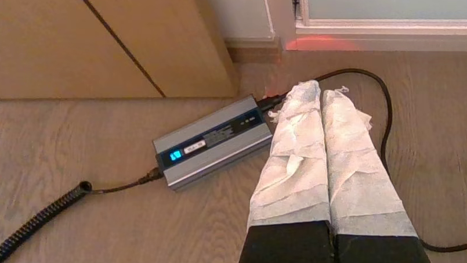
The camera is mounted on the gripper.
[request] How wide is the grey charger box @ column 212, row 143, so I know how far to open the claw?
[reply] 0.11 m wide.
